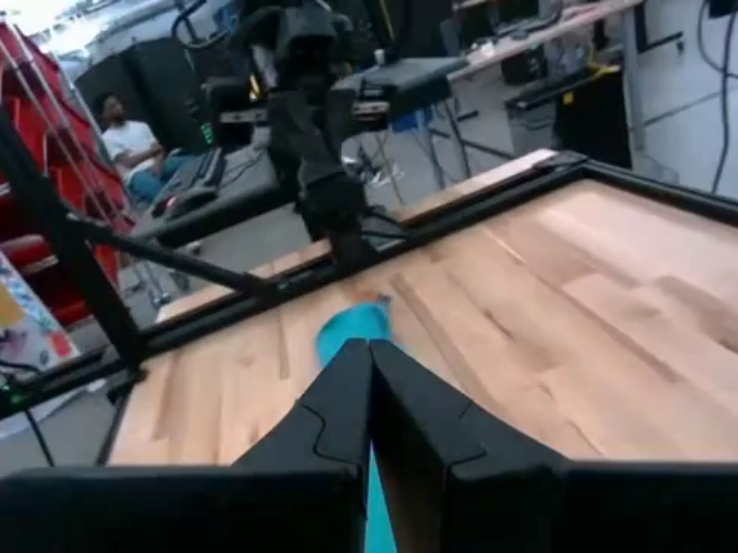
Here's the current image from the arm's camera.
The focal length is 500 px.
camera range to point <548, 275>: 23.7in
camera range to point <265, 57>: 19.6in
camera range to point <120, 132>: 158.1in
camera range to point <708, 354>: 16.7in
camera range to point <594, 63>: 124.8in
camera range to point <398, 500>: 3.2in
